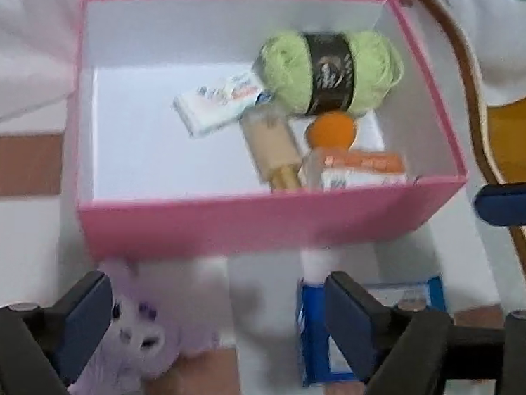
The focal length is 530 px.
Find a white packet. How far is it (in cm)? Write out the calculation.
Position in the image: (217, 102)
Edge pixels: (181, 120), (261, 86)
Size in pixels = √((261 − 181)² + (120 − 86)²) = 87 px
Physical size ≈ 8.2 cm
Distance = focal length × physical size / size in pixels = 530 × 8.2 / 87 = 50.0 cm
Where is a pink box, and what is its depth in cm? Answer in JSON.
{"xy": [263, 222], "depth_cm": 36.2}
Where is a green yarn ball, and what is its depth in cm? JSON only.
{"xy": [330, 70], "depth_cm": 44.6}
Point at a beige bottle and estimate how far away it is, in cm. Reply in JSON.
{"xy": [273, 148], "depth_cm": 44.1}
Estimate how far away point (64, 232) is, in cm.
41.5
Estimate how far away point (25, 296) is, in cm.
38.1
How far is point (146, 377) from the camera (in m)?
0.345
